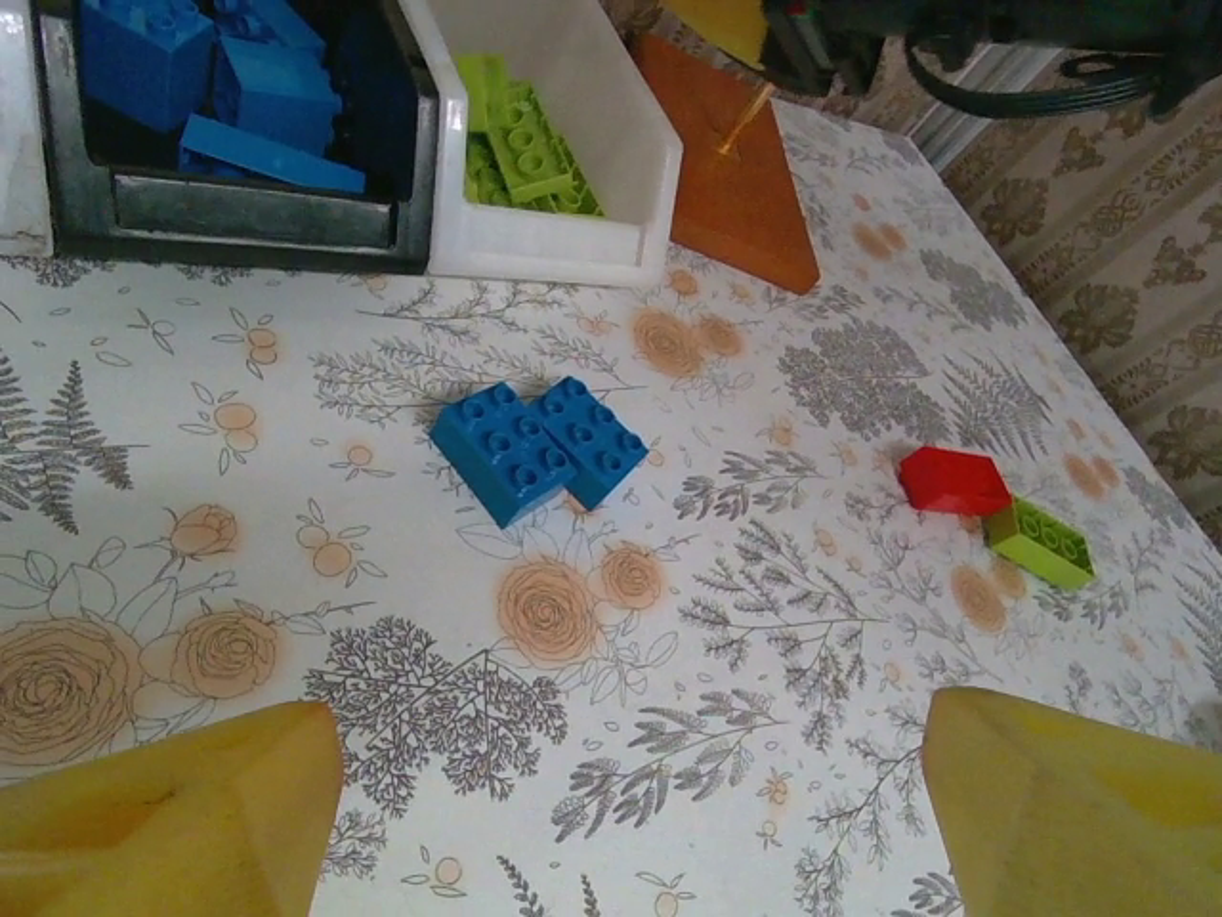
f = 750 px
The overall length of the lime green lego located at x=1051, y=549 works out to 6.8 centimetres.
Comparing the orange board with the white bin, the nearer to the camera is the white bin.
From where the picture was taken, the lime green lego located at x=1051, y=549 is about 43.3 centimetres away.
